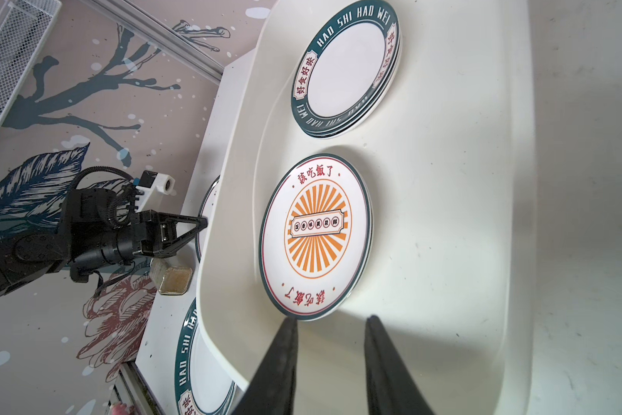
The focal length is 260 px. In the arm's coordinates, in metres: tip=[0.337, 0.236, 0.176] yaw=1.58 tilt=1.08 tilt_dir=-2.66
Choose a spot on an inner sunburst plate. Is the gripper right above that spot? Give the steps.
Inner sunburst plate: at (317, 221)
Where the gripper would land: (461, 322)
Offset right in the picture ≈ -0.140 m
Offset up in the picture ≈ 0.099 m
Picture right, in the arm's axes = (cos(yaw), sin(yaw)) = (cos(1.58), sin(1.58)) = (-0.009, 1.000)
Picture up, in the arm's axes = (-sin(yaw), cos(yaw)) = (-1.000, -0.009)
Move = offset right · picture right + offset up · picture up = -0.140 · (-0.009, 1.000) + 0.099 · (-1.000, -0.009) = (-0.098, -0.141) m
New position = tip + move = (0.337, 0.236) + (-0.098, -0.141) = (0.239, 0.095) m
Length of the move = √((-0.098)² + (-0.141)²) = 0.172 m
Lined up (within 0.02 m)? 0.172 ≥ 0.02, so no
